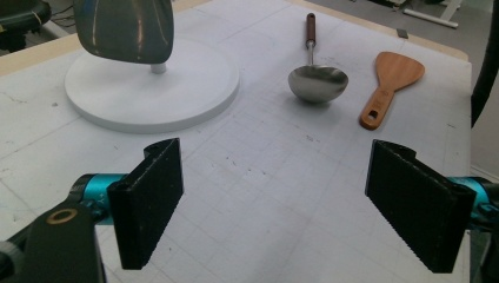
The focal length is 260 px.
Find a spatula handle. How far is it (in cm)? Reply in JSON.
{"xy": [374, 110], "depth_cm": 32.0}
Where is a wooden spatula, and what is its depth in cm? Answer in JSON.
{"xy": [399, 70], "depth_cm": 40.3}
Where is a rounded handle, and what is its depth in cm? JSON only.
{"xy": [311, 17], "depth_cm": 49.9}
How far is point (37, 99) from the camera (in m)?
0.284
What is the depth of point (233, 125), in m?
0.286
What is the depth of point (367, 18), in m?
2.449
